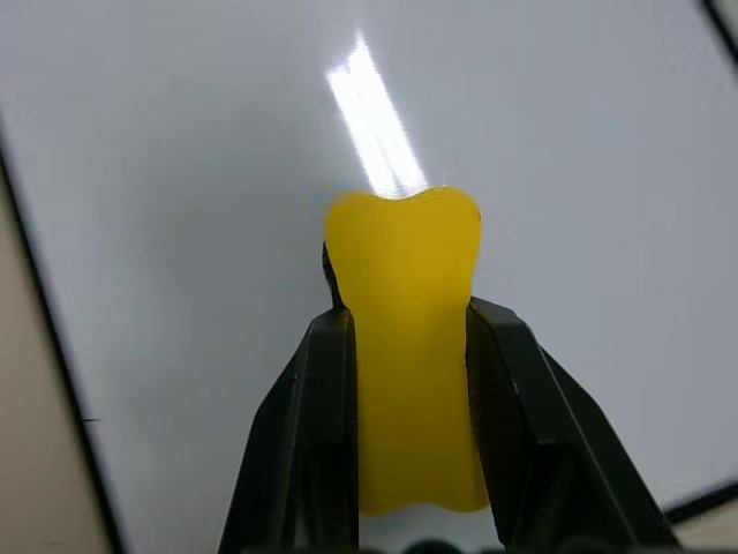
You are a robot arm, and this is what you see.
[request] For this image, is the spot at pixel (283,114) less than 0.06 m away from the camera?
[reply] No
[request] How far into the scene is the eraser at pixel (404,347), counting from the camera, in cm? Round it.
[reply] ~9 cm
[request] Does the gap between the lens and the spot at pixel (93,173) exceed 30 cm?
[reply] No
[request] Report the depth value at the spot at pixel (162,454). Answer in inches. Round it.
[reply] ~4 in
